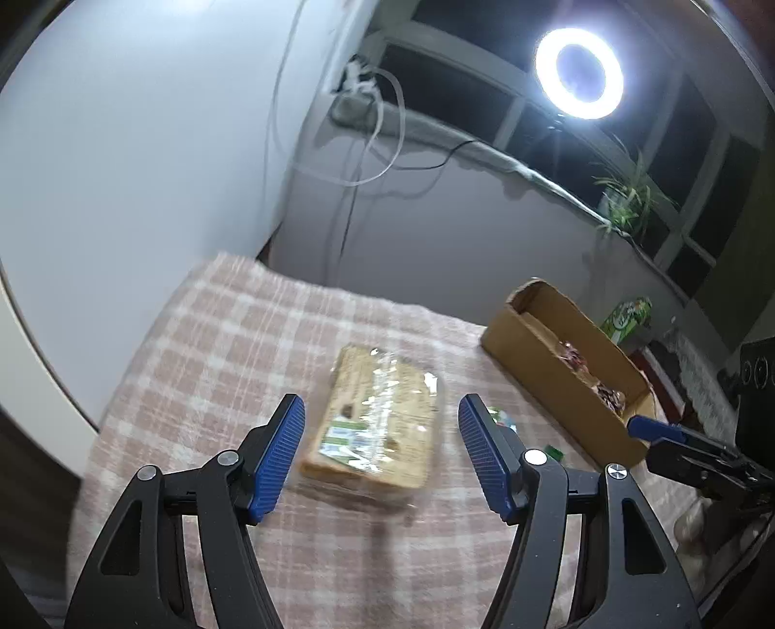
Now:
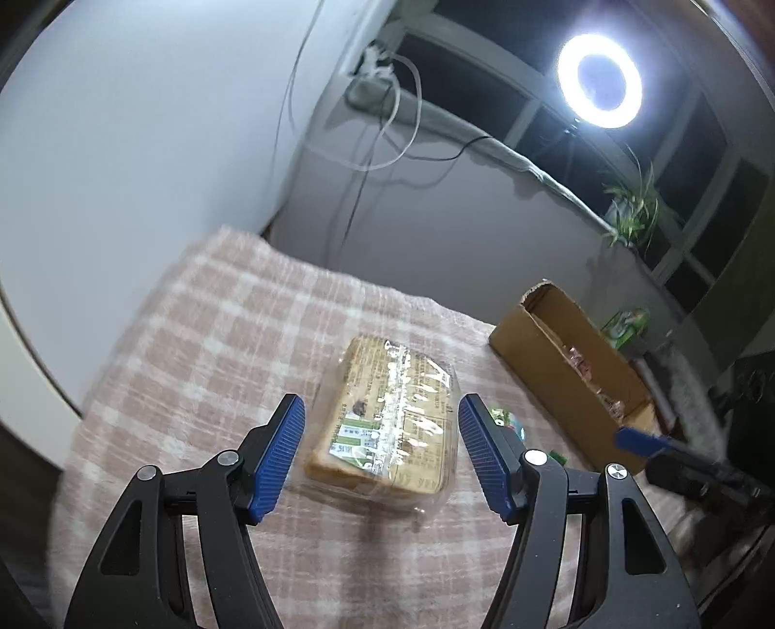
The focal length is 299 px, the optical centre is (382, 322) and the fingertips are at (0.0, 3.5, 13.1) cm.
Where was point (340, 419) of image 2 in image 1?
[329, 422]
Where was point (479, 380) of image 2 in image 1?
[471, 381]
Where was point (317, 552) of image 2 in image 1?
[313, 545]
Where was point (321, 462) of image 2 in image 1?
[313, 461]
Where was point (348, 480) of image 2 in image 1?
[337, 476]
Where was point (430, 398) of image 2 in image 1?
[415, 399]
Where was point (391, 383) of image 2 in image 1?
[376, 387]
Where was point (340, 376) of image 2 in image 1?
[331, 384]
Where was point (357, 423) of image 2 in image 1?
[345, 425]
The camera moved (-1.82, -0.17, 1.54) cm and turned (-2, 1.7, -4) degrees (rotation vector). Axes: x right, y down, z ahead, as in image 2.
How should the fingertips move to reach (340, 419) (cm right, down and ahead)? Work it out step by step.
Same point in image 1: (329, 422)
Lens distortion: small
With the camera's turn undone = (329, 422) rotated by (2, -1.7, 4) degrees = (314, 407)
Disparity in x = 314 - 340 = -26 px
Pixels from centre = 314 - 382 = -68 px
Depth = (focal length × move right - pixels from centre × move ahead) / disparity = (299 × (-1.82) - (-68) × 1.54) / (-26) = (-544.18 - (-104.72)) / (-26) = -439.46 / (-26) = 16.9 cm
Right of the camera ≈ -2.4 cm
Down from the camera ≈ 5.8 cm
Offset = (right, down, depth) - fingertips = (-2.4, 5.8, 16.9) - (0.0, 3.5, 13.1) = (-2.4, 2.3, 3.8) cm
If I closed now, would that point be between the fingertips? no
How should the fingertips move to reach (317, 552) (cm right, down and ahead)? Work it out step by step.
Same point in image 1: (313, 545)
Lens distortion: too large to triangulate
Estimated depth ≈ 12.4 cm
Right of the camera ≈ -3.5 cm
Down from the camera ≈ 12.6 cm
Offset = (right, down, depth) - fingertips = (-3.5, 12.6, 12.4) - (0.0, 3.5, 13.1) = (-3.5, 9.1, -0.7) cm
If I closed now, would that point be between the fingertips? no
